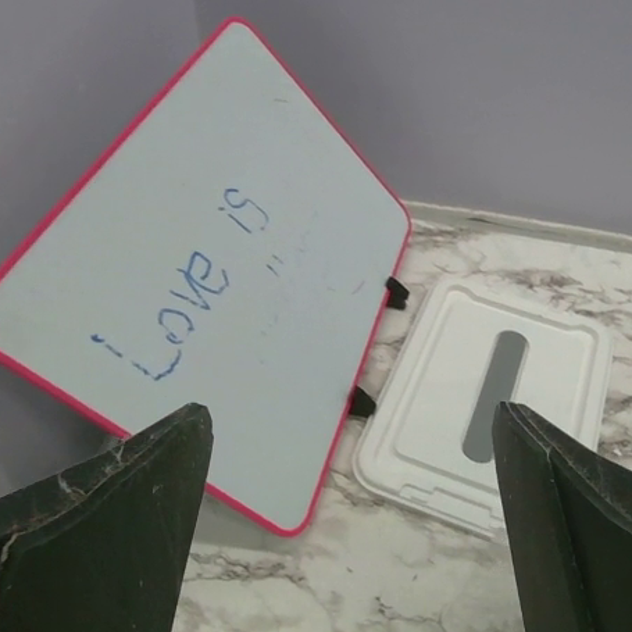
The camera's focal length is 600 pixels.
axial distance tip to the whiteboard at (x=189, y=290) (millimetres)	254
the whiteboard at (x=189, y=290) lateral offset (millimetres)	left 145
